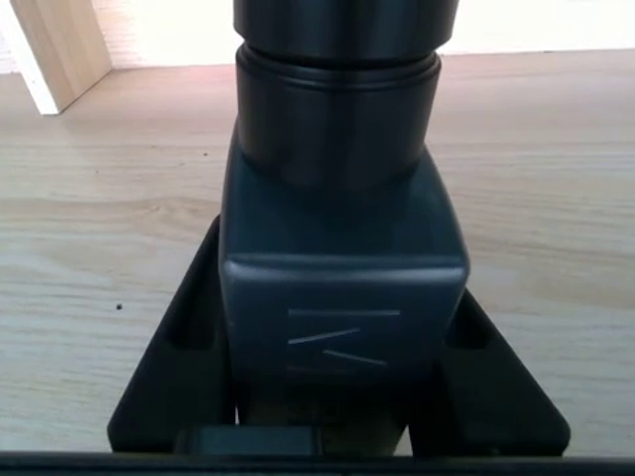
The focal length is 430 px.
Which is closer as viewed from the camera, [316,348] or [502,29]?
[316,348]

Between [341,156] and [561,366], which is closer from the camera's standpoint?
[341,156]

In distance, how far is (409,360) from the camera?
7.4cm

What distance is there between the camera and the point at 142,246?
0.208 meters

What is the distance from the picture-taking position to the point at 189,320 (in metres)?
0.086

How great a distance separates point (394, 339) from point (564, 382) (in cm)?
11.2

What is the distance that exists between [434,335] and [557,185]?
19.7cm

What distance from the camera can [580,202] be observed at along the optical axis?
0.221m

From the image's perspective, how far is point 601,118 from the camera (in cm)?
27.9

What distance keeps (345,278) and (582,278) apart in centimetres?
16.2

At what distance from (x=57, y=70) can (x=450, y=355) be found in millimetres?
386

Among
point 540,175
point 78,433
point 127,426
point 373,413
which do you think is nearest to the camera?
point 127,426

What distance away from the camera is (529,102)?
298 mm

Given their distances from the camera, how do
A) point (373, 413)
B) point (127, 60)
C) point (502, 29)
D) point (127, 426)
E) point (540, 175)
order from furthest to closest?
point (127, 60) → point (502, 29) → point (540, 175) → point (373, 413) → point (127, 426)

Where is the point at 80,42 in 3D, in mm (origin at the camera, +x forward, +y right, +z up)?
(364, -211, 174)

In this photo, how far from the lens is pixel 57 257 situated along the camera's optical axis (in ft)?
0.673

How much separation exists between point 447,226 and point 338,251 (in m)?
0.018

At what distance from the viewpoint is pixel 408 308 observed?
0.217ft

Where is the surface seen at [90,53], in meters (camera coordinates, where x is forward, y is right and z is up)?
(0.377, -0.208, 0.170)

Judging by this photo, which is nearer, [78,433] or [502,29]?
[78,433]

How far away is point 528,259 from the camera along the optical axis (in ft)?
0.634

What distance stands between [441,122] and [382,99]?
0.789 feet

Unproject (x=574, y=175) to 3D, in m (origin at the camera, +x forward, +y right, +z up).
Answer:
(0.238, 0.135, 0.033)
